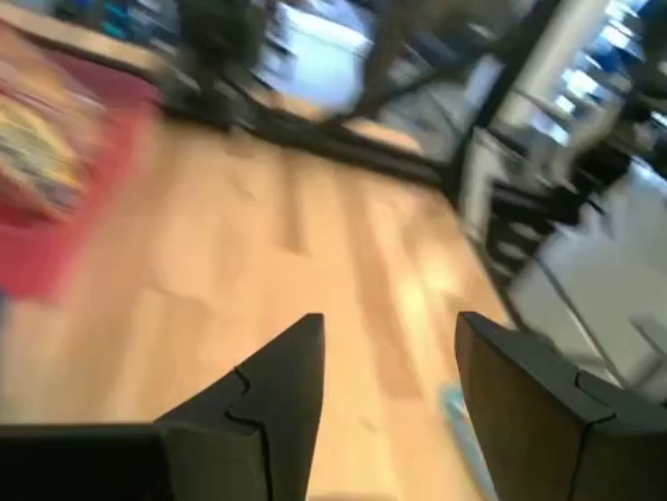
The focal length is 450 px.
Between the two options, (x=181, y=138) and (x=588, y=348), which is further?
(x=588, y=348)

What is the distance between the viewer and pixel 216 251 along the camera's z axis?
0.406 m

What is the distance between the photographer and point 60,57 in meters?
0.437

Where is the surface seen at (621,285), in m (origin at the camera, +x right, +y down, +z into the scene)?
(1.523, 0.187, 2.286)

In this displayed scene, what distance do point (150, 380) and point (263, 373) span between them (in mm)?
250

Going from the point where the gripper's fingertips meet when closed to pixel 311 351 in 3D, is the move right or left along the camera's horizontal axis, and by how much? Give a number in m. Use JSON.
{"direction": "left", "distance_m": 0.020}

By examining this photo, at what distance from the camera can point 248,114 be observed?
1.888 feet

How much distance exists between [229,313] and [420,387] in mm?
165

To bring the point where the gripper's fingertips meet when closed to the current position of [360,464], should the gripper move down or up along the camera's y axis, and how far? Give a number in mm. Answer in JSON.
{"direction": "down", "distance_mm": 121}

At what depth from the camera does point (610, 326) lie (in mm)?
2183

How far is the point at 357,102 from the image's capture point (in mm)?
584

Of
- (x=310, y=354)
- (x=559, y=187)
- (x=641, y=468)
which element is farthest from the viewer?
(x=559, y=187)

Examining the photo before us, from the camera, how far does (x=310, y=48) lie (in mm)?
3301

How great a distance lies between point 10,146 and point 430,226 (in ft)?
1.434

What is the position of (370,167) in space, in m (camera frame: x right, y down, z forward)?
(0.053, -0.118, 0.641)

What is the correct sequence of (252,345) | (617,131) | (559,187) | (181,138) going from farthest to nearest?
(559,187) > (617,131) > (181,138) > (252,345)

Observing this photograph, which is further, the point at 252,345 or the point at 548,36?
the point at 548,36

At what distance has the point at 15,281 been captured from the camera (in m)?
0.289

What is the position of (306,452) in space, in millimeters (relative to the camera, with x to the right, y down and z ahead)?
(-5, 38, 84)

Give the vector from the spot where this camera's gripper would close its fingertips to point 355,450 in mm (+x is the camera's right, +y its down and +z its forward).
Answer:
(-1, 115, 194)

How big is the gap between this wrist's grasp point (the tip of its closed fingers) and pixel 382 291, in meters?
0.337

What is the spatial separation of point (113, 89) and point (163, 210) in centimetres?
13.9

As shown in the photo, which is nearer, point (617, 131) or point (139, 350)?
point (139, 350)

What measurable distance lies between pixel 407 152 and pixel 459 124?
8.8cm

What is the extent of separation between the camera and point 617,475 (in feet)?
0.166

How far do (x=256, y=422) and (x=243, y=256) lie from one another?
36.1 centimetres

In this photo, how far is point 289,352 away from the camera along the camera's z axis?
82mm
